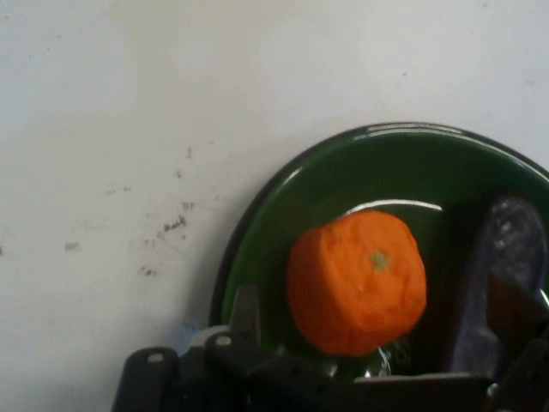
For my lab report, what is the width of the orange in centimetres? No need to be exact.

7

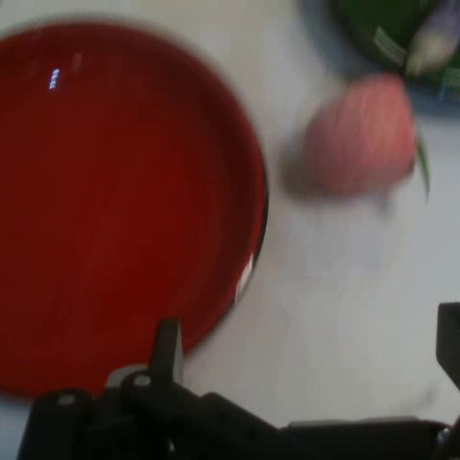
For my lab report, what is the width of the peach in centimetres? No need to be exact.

7

